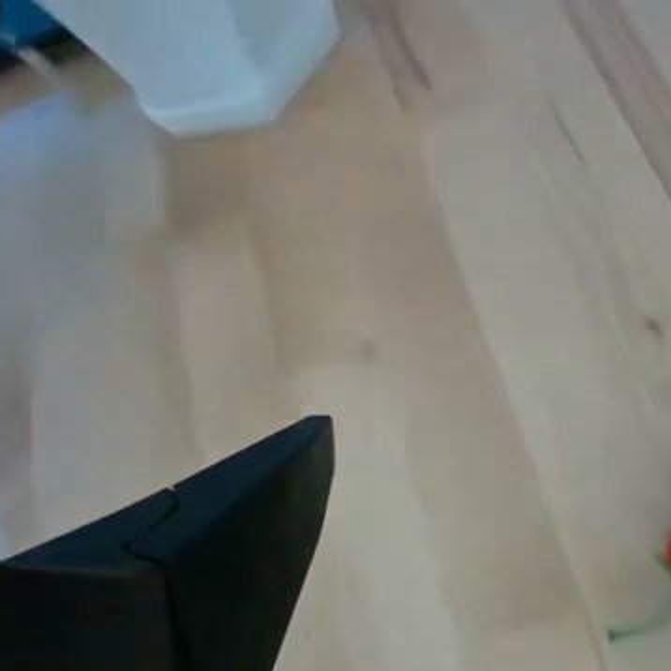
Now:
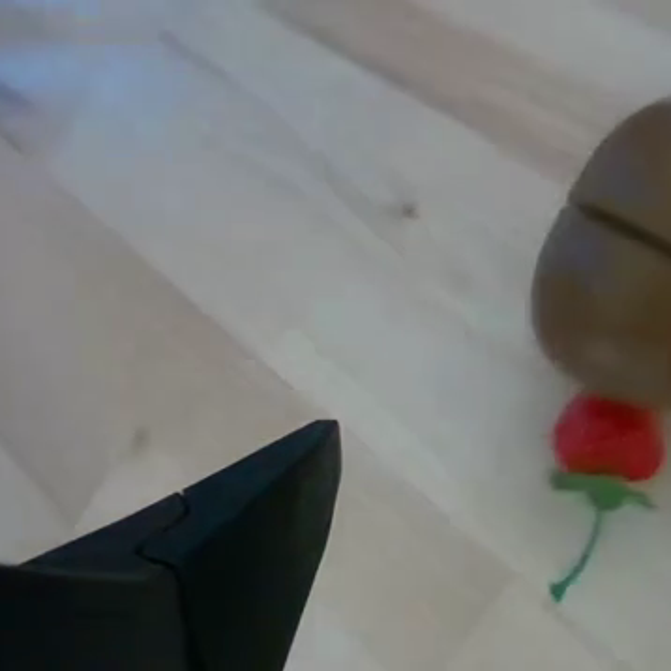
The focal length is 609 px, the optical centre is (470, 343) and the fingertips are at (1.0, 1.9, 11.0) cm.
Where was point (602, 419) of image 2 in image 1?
out of view
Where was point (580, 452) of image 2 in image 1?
out of view
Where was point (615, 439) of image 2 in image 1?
out of view
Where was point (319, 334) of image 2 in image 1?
[542, 363]
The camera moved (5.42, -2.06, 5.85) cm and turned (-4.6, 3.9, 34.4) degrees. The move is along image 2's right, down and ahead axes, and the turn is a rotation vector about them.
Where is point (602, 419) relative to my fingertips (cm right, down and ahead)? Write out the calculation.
Same point in image 1: out of view, so can't triangulate
Estimated depth: about 14.7 cm
Right of the camera = (x - centre x) * depth / focal length = (602 - 470) * 14.7 / 609 = 3.2 cm
Down from the camera = (y - centre y) * depth / focal length = (419 - 343) * 14.7 / 609 = 1.8 cm
From the fingertips = (right, down, depth) - fingertips = (3.2, 1.8, 14.7) - (1.0, 1.9, 11.0) = (2.2, -0.1, 3.7) cm
If I closed now, would that point be between the fingertips? no
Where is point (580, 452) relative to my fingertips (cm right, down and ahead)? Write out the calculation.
Same point in image 1: out of view, so can't triangulate
Estimated depth: about 14.9 cm
Right of the camera = (x - centre x) * depth / focal length = (580 - 470) * 14.9 / 609 = 2.7 cm
Down from the camera = (y - centre y) * depth / focal length = (452 - 343) * 14.9 / 609 = 2.7 cm
From the fingertips = (right, down, depth) - fingertips = (2.7, 2.7, 14.9) - (1.0, 1.9, 11.0) = (1.7, 0.8, 3.9) cm
If I closed now, would that point be between the fingertips? no
